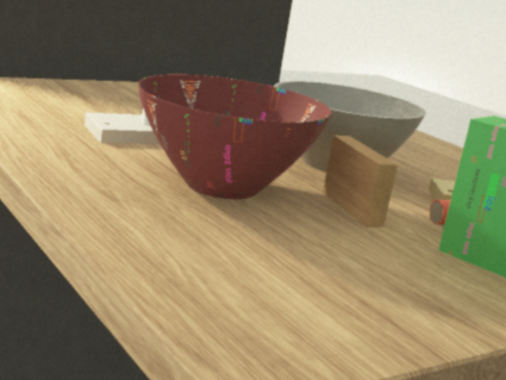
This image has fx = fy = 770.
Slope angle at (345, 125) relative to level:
68°
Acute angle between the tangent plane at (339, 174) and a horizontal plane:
90°
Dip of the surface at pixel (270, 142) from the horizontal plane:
65°
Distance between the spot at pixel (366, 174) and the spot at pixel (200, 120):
14.6 cm
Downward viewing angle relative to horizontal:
18°
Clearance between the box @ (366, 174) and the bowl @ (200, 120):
2.1 cm
